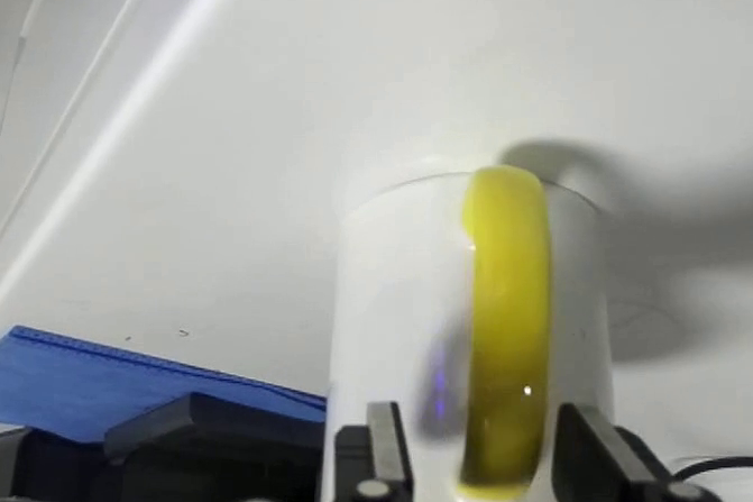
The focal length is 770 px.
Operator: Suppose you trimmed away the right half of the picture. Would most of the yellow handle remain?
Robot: No.
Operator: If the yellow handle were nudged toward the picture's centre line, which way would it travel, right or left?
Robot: Left.
